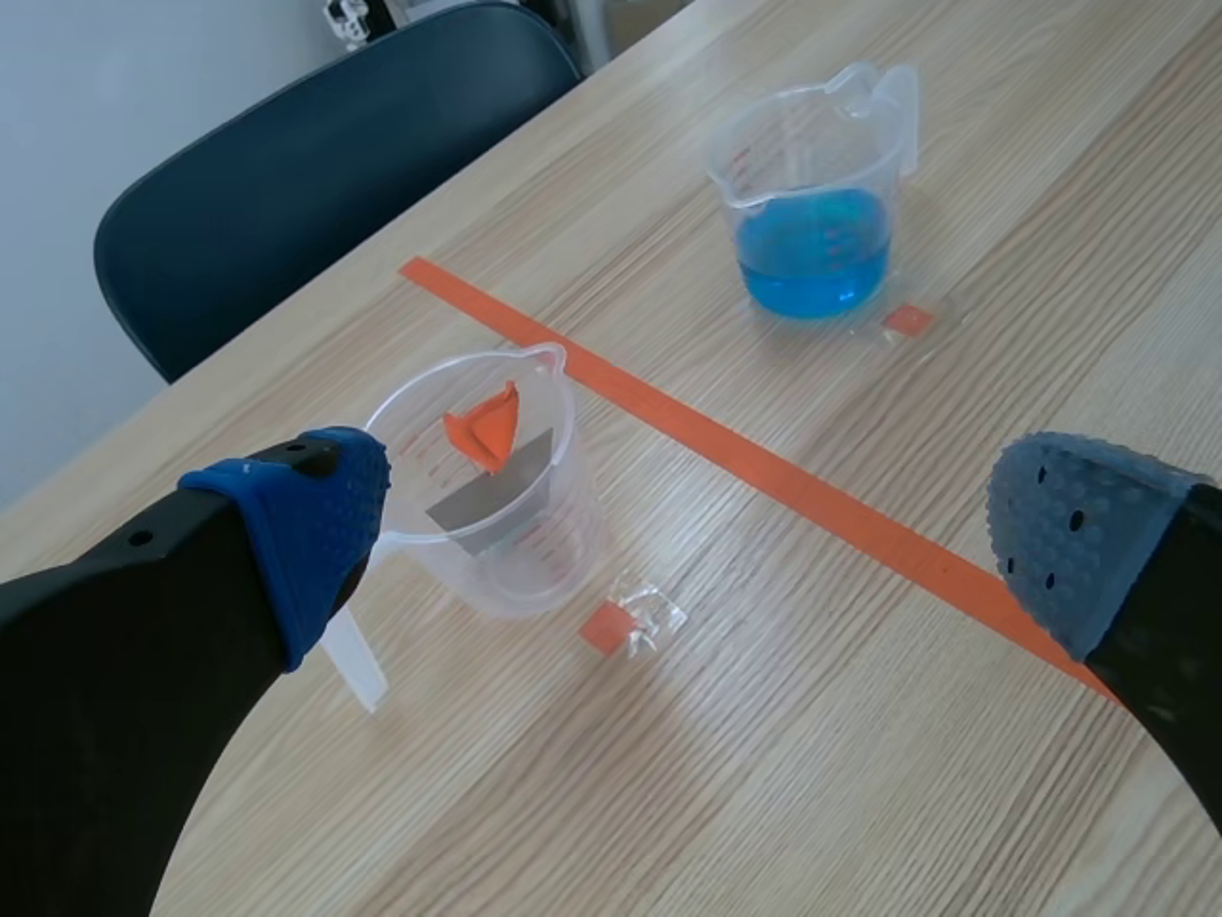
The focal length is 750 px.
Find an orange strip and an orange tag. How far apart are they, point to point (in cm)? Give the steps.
Orange strip: at (919, 558), depth ≈ 29.9 cm
Orange tag: at (482, 434), depth ≈ 30.4 cm
Difference in the image plane ≈ 18.2 cm
Depth difference = 30.4 - 29.9 = 0.5 cm
Straight-line distance = √(difference in the image plane² + depth difference²) = √(18.2² + 0.5²) = 18.2 cm
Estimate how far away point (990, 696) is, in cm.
26.1
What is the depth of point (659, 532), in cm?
34.1
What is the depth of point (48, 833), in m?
0.060
